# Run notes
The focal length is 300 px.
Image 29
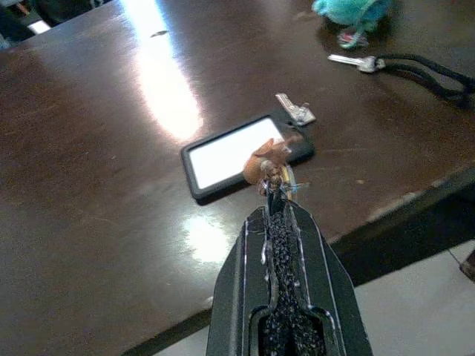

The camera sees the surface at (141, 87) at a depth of 36.4 centimetres.
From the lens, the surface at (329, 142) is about 23.2 centimetres away.
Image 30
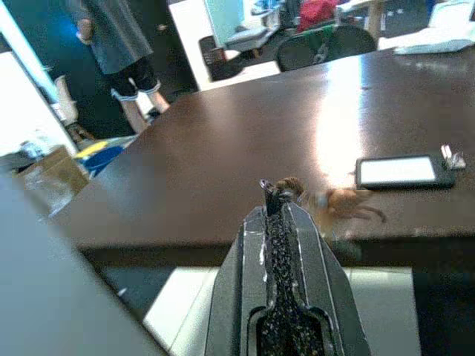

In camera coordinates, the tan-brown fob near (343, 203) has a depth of 34.6 centimetres.
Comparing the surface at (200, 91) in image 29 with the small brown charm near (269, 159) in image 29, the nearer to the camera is the small brown charm near (269, 159) in image 29.
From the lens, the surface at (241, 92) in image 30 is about 86.0 centimetres away.
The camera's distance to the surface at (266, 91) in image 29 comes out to 29.2 centimetres.
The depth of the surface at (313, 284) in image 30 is 6.9 centimetres.
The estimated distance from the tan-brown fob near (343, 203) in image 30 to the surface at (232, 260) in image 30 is 29.0 centimetres.
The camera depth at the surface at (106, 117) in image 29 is 34.2 centimetres.
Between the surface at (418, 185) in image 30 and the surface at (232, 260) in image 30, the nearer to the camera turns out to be the surface at (232, 260) in image 30.
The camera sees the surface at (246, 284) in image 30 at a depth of 7.1 centimetres.
